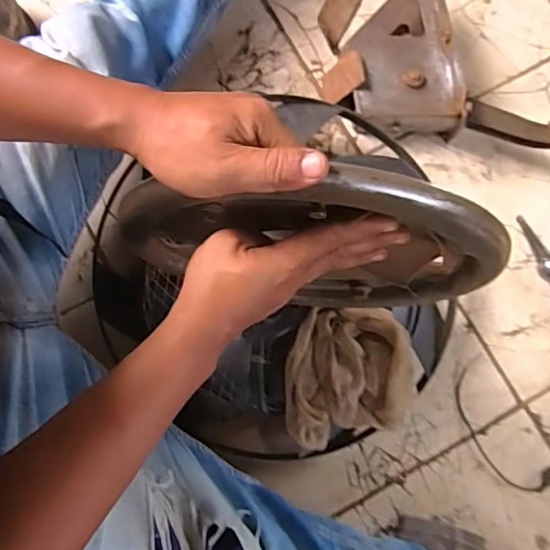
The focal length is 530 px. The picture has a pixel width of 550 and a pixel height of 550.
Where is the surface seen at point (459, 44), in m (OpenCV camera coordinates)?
(0.267, -0.351, 0.861)

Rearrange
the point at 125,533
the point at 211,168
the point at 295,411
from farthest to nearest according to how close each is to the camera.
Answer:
the point at 295,411 → the point at 125,533 → the point at 211,168

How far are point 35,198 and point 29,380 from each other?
179 millimetres

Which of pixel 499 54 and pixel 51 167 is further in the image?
pixel 499 54

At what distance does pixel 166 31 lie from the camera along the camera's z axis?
0.660 metres

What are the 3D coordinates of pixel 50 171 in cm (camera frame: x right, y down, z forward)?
(-22.9, -10.5, 50.2)

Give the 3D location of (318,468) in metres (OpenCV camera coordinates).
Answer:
(0.049, 0.251, 0.719)

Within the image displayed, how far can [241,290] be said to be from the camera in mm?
362

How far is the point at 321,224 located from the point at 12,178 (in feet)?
1.018

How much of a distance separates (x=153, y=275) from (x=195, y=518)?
259 millimetres

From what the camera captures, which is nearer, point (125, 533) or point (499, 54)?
point (125, 533)

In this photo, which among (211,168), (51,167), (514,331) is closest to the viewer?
(211,168)

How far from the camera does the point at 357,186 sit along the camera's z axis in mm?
322

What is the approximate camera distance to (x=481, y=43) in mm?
865

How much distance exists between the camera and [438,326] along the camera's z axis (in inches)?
29.13

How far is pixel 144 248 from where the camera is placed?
485 millimetres

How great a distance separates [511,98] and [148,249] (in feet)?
2.080

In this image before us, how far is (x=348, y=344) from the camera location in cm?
62.1

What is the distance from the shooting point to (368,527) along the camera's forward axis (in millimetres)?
718

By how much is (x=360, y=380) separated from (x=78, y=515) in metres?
0.364

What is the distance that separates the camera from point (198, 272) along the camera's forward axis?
37.0 centimetres

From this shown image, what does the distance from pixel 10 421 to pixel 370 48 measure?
2.165ft
